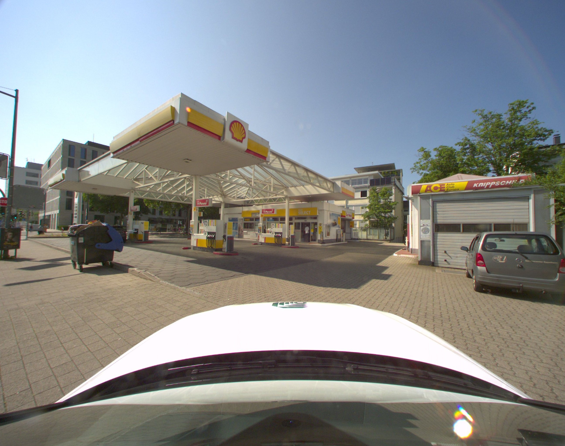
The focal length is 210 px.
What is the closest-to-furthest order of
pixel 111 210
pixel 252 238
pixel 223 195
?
pixel 252 238 → pixel 223 195 → pixel 111 210

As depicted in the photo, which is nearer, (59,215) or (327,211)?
(327,211)

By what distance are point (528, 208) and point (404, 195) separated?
18.5ft

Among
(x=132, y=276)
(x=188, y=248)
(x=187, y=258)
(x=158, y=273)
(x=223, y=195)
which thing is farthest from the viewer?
(x=223, y=195)

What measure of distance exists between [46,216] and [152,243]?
302 ft

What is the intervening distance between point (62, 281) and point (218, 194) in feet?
79.9

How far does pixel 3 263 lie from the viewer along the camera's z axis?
7.93 meters

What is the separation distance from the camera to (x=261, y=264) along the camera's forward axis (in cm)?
866

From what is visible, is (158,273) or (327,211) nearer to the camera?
(158,273)

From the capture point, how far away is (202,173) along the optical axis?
1385 centimetres

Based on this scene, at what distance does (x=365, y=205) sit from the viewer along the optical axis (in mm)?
37021

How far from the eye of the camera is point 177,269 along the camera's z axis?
23.6 ft

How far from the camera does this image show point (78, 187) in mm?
19953

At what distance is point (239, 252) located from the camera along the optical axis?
13.0 metres

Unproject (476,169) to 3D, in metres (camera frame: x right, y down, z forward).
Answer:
(23.65, -6.42, 26.25)

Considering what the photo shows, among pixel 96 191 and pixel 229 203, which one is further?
pixel 229 203

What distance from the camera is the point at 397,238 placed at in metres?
36.6

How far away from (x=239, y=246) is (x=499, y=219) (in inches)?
601

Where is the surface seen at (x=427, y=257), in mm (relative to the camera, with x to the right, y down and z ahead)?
(6583, 1663, 9874)

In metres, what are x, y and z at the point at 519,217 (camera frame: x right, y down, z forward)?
(9.10, -0.19, 8.26)

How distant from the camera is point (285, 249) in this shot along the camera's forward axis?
15528 millimetres

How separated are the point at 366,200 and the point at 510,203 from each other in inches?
1144

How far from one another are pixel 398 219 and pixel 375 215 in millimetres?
7667
